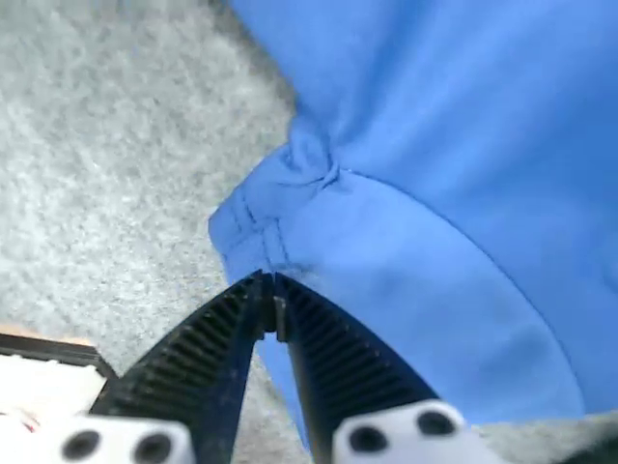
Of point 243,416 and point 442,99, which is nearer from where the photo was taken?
point 442,99

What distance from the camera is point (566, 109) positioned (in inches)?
4.41

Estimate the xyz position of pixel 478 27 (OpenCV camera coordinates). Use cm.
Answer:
(4.2, -4.7, 10.5)

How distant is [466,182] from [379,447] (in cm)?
7.8

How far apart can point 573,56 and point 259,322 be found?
104 mm

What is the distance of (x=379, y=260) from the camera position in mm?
135

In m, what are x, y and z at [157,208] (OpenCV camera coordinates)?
(-0.047, -0.006, 0.141)

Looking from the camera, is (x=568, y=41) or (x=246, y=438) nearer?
(x=568, y=41)

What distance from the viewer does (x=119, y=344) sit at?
0.573 feet

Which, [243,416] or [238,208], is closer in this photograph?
[238,208]

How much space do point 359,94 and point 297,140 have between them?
0.069ft

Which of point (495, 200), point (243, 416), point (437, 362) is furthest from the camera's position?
point (243, 416)

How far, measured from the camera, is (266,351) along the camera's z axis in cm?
16.6

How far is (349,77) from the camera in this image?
0.113 meters

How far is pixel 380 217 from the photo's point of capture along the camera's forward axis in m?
0.128

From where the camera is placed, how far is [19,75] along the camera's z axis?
0.122 metres

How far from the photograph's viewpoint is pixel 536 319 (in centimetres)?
14.1

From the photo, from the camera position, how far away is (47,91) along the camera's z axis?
12.4 centimetres

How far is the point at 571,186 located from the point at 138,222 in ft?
0.429

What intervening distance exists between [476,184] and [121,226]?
112 millimetres

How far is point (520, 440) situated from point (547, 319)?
0.073 meters

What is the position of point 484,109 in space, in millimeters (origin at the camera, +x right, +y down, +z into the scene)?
(47, -30, 114)

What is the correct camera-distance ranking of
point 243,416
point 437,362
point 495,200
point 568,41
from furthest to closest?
1. point 243,416
2. point 437,362
3. point 495,200
4. point 568,41
